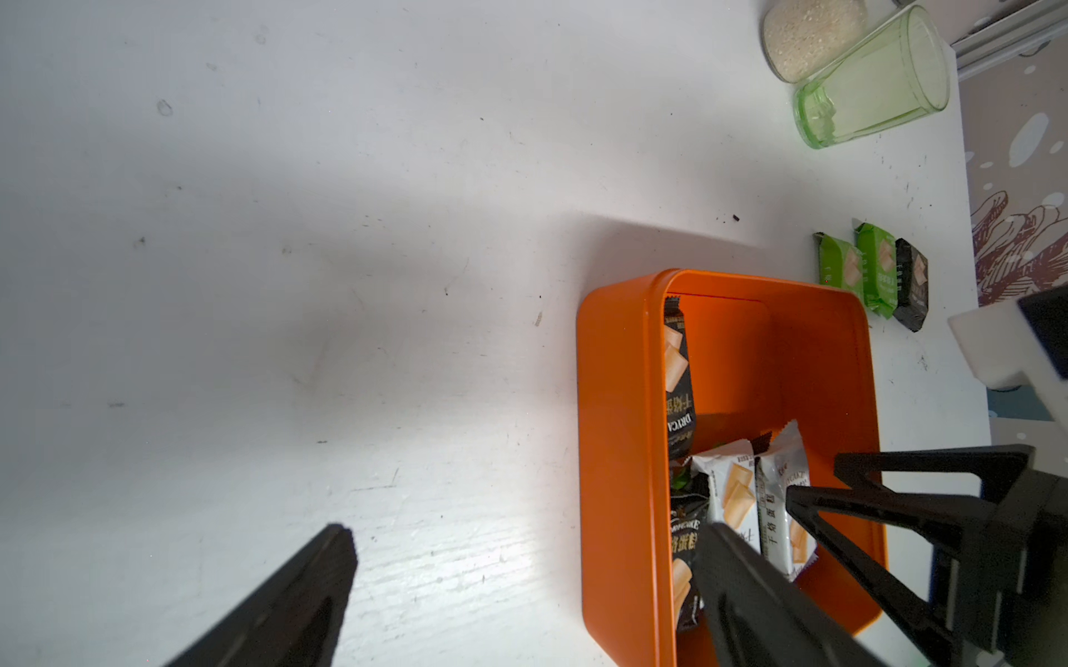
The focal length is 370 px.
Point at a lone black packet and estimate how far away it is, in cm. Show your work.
Pixel: (911, 283)
Opposite edges: (910, 329), (913, 246)
Apparent span = √((913 − 910)² + (329 − 246)²) = 83 px
Actual span ≈ 8.0 cm
Depth = focal length × actual span / apparent span = 370 × 8.0 / 83 = 35.7 cm
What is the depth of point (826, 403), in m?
0.254
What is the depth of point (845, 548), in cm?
16.8
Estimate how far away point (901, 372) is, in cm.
38.6
